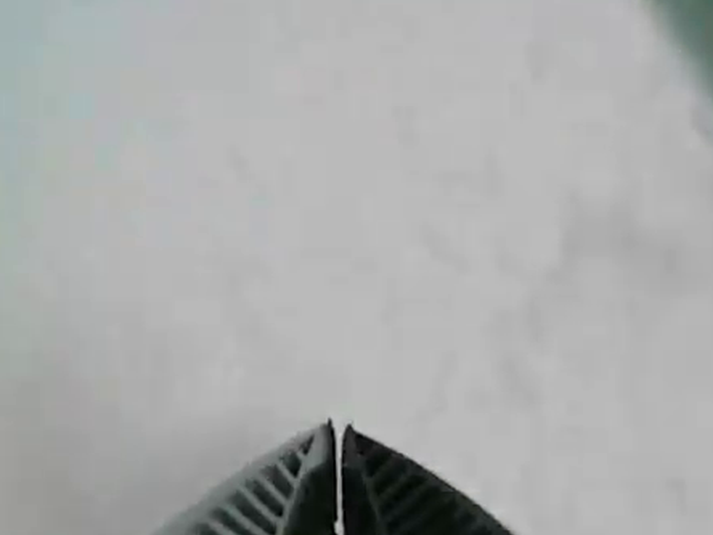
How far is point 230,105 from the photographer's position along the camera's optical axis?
22.5cm

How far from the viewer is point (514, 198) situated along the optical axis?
186 millimetres

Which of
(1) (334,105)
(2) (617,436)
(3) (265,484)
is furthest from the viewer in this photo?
(1) (334,105)

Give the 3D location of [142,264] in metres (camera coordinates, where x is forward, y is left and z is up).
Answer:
(0.211, 0.062, 0.001)

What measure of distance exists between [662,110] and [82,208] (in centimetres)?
16.8

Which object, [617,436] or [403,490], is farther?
[617,436]

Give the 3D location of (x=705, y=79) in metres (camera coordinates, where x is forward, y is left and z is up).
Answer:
(0.184, -0.088, 0.047)

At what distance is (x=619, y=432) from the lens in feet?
0.514

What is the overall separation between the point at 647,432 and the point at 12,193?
0.200 meters

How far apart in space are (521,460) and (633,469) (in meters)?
0.024

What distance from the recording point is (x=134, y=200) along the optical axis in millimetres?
221

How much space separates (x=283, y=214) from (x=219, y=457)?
0.223ft

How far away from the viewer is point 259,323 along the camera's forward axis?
0.193 metres

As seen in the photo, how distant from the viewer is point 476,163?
0.193m

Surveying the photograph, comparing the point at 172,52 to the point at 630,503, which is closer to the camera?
the point at 630,503

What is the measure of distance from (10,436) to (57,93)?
0.115 m

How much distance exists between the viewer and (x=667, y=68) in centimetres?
18.8

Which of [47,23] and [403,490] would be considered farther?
[47,23]

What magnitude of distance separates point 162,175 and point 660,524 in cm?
16.4

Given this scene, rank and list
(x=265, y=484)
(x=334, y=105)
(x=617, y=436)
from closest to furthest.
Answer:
(x=265, y=484), (x=617, y=436), (x=334, y=105)

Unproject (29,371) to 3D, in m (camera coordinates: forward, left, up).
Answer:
(0.207, 0.092, -0.030)

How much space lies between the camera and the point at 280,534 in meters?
0.099

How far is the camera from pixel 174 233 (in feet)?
0.696
